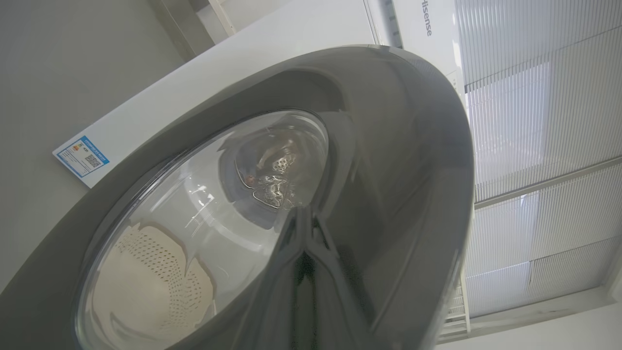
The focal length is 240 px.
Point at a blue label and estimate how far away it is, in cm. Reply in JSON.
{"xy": [81, 157], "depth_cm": 44.8}
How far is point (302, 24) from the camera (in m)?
0.32
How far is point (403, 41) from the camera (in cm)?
35.1
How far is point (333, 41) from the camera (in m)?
0.34
